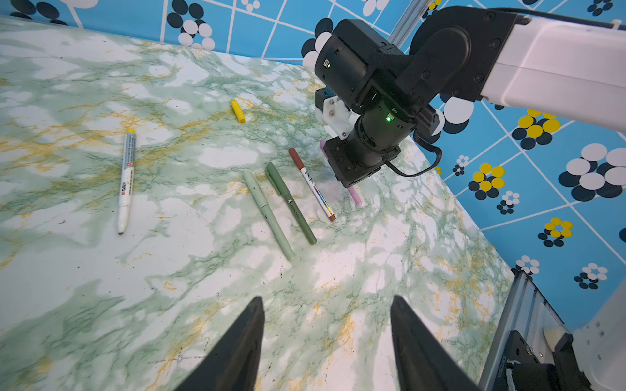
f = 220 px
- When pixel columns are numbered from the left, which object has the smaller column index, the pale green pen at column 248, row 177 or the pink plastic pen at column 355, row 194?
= the pale green pen
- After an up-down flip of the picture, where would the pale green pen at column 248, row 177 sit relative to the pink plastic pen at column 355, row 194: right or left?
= left
